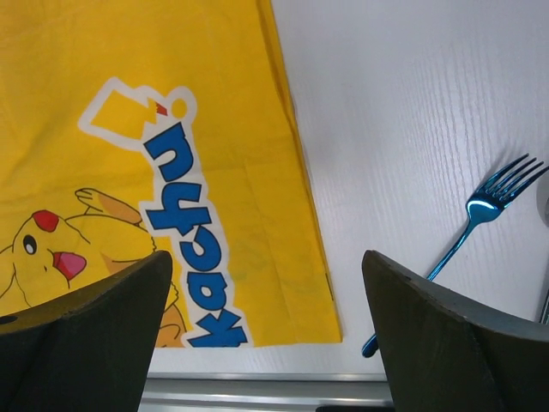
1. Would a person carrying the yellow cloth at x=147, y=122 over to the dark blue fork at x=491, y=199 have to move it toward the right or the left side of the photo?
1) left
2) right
2
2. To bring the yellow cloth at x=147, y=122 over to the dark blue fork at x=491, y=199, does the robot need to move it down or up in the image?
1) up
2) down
2
